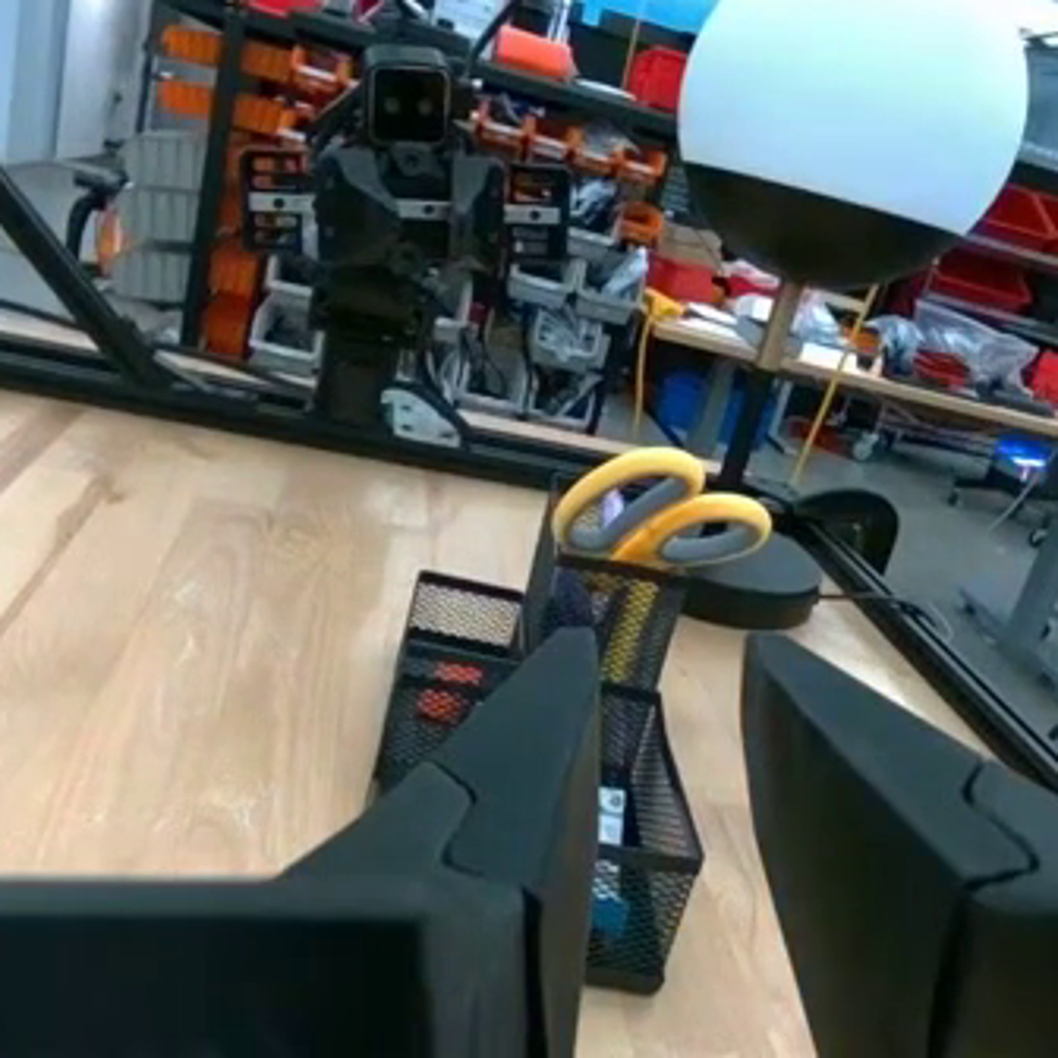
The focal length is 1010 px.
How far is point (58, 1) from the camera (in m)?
4.942
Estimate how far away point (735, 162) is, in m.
0.543
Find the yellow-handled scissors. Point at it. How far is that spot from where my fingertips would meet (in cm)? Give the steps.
Where the fingertips would meet: pixel (664, 668), depth ≈ 10.9 cm
Yellow-handled scissors: pixel (647, 536), depth ≈ 37.4 cm
Ahead = object depth − fingertip depth = 37.4 − 10.9 = 26.5 cm
Right of the fingertips ≈ 1.9 cm
Down from the fingertips ≈ -0.3 cm
Straight-line distance = √(ahead² + right² + down²) = √(26.5² + 1.9² + (-0.3)²) = 26.6 cm
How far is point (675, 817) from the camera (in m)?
0.326
